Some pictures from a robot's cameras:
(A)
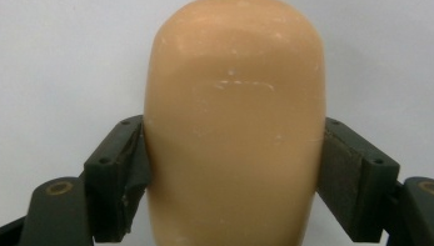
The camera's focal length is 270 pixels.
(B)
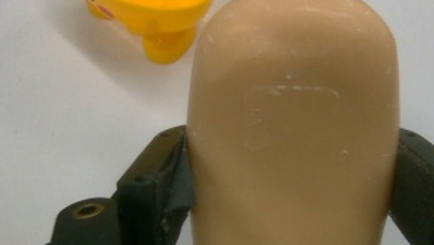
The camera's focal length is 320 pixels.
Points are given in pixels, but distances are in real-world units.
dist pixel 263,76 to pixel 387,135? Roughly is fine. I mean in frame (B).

about 0.03 metres

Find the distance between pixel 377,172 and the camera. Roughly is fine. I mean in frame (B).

about 0.08 metres

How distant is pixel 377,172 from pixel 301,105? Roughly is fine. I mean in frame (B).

about 0.03 metres

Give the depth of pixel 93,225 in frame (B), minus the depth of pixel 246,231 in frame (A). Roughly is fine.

-0.02 metres

